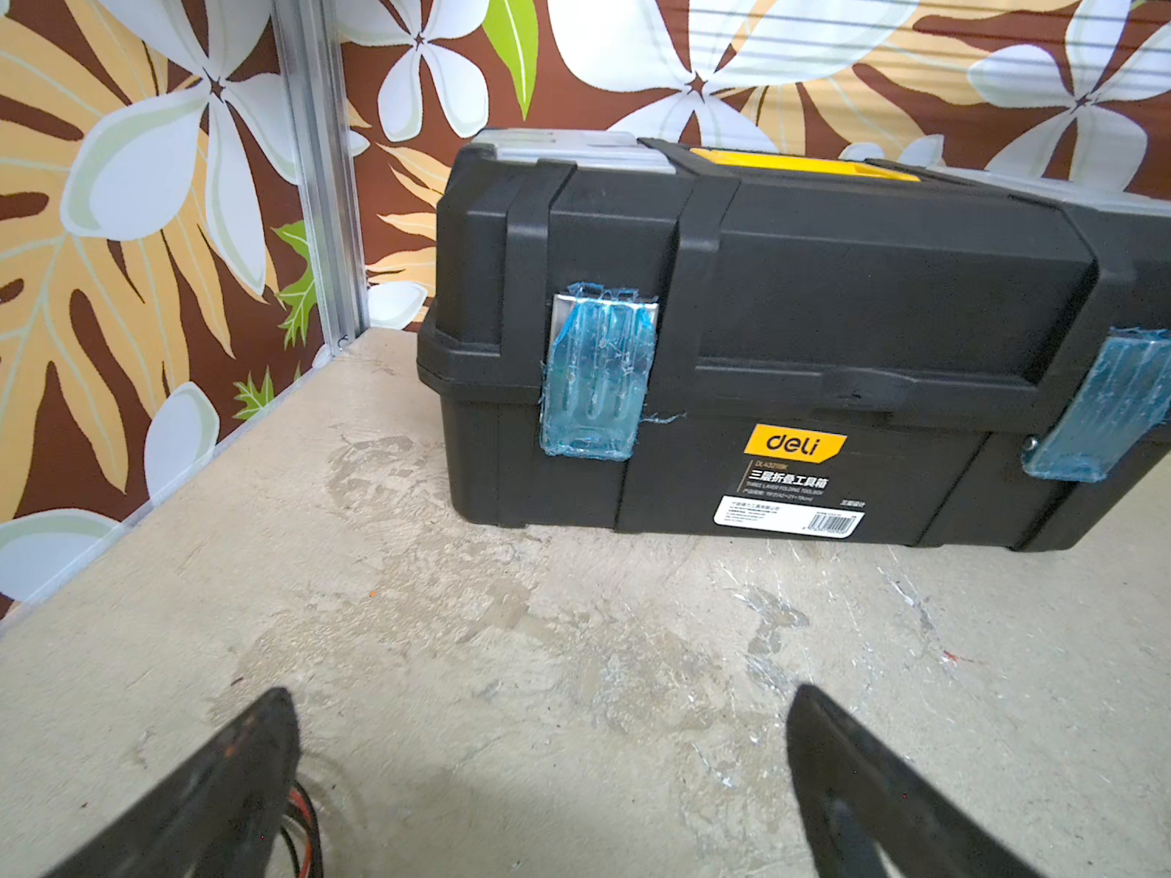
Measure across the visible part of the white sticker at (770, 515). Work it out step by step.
Physical span: about 8.6 cm
Opposite edges: (717, 509), (856, 526)
Span in pixels = sqrt((856 - 717)^2 + (526 - 509)^2) = 140 px
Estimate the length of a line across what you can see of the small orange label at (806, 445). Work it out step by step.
Physical span: about 4.9 cm
Opposite edges: (750, 438), (840, 450)
Span in pixels = sqrt((840 - 750)^2 + (450 - 438)^2) = 91 px
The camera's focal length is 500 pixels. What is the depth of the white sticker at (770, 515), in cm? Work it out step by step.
Distance = focal length * physical span / span in pixels = 500 * 8.6 / 140 = 30.7 cm
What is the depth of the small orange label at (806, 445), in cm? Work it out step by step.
Distance = focal length * physical span / span in pixels = 500 * 4.9 / 91 = 26.9 cm
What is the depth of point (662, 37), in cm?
38.5
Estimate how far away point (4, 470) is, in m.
0.261
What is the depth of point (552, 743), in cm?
20.4
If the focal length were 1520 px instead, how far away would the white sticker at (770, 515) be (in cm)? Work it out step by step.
Distance = focal length * physical span / span in pixels = 1520 * 8.6 / 140 = 93.4 cm
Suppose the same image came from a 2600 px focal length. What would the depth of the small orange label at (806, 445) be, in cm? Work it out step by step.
Distance = focal length * physical span / span in pixels = 2600 * 4.9 / 91 = 140.0 cm
